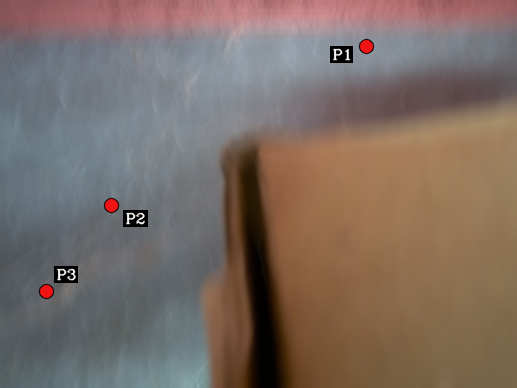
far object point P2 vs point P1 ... point P1
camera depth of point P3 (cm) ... 18.5
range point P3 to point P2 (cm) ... 7.5
